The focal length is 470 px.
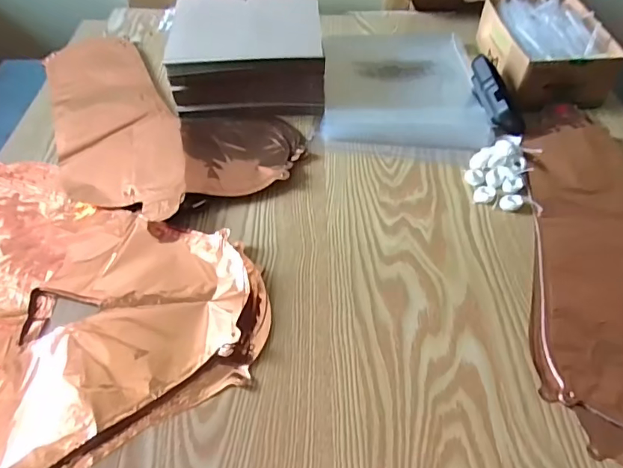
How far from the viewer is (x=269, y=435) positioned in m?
0.349

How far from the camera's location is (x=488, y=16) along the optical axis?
2.293ft

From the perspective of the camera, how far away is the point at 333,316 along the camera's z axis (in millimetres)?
422

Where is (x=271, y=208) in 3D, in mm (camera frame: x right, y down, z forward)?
(-45, -28, 516)

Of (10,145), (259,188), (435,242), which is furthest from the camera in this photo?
(10,145)

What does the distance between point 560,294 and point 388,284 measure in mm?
156

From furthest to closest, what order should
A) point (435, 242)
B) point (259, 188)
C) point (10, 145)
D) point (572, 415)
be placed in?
point (10, 145) > point (259, 188) > point (435, 242) > point (572, 415)

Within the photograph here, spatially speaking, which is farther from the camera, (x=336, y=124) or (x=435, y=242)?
(x=336, y=124)

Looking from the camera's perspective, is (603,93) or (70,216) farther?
(603,93)

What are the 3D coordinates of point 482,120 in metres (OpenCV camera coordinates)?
(0.214, -0.142, 0.598)

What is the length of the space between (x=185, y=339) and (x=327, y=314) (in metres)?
0.127

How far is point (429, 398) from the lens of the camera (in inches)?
14.56

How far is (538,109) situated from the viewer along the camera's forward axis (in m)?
0.628

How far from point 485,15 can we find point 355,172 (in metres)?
0.360

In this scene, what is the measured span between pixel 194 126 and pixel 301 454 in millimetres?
421

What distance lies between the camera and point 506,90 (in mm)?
634

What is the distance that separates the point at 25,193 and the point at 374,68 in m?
0.485

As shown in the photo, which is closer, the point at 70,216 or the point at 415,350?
the point at 415,350

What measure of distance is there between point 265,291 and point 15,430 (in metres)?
0.223

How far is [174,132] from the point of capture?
1.935 feet

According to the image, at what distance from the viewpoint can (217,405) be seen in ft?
1.195

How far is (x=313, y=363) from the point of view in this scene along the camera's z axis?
390 millimetres

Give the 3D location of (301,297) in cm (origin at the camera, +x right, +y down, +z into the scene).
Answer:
(-0.9, 6.0, 43.7)
